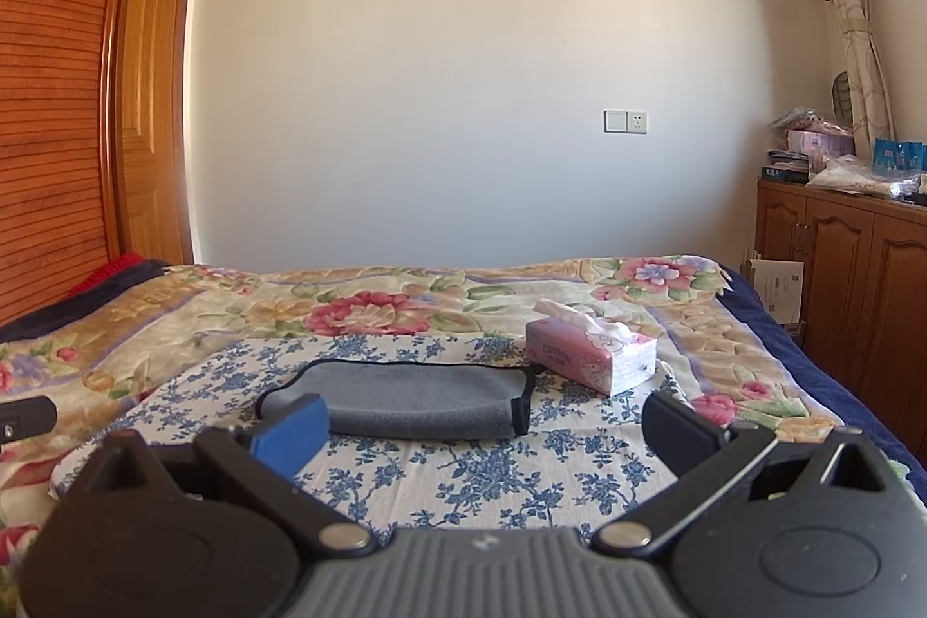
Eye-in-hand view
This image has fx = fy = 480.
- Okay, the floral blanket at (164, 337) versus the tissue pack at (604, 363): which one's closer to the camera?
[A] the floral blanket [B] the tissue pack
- B
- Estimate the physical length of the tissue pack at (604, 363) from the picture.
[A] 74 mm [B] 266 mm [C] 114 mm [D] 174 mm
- D
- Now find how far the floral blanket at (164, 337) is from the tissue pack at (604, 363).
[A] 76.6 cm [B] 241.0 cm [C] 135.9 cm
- A
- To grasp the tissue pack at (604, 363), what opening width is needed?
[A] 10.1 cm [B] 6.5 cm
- B
